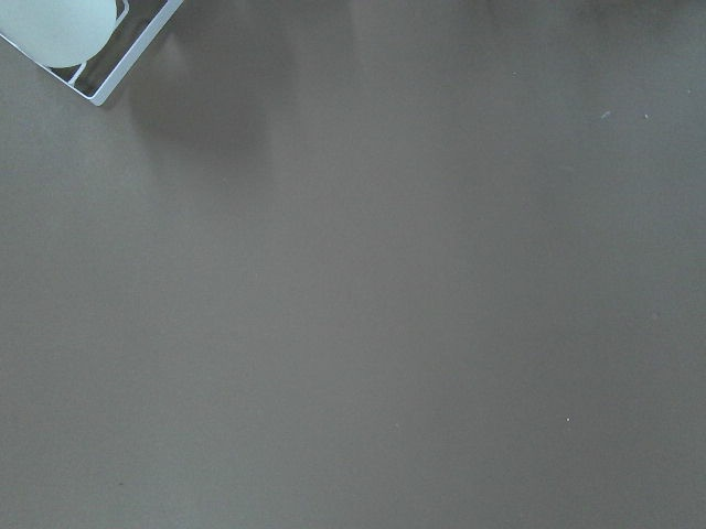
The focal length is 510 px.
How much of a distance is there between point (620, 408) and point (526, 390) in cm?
7.2

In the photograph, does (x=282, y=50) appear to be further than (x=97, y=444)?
Yes

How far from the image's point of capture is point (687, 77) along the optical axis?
0.416 m

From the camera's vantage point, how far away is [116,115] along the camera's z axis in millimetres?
425

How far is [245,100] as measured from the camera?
0.424 m

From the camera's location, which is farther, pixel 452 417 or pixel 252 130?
pixel 252 130

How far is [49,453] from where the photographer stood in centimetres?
39.9

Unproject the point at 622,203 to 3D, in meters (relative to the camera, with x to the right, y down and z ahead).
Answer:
(0.214, -0.051, 0.408)

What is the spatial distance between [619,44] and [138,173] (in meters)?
0.409

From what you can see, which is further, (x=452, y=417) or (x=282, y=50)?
(x=282, y=50)

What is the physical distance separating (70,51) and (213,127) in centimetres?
11.4

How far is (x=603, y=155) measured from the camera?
412 millimetres

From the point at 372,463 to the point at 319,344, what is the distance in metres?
0.099

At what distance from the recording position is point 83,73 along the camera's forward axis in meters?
0.423

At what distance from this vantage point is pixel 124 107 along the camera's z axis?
16.77 inches

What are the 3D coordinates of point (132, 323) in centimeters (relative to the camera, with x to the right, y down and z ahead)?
(-17.5, 4.5, 40.8)

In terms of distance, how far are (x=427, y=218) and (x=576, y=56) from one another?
18.3 centimetres

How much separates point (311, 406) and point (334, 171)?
187 millimetres

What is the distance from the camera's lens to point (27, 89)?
1.410ft

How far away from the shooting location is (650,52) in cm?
41.9

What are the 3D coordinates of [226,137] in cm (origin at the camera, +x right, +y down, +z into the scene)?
(-10.4, -10.7, 42.1)
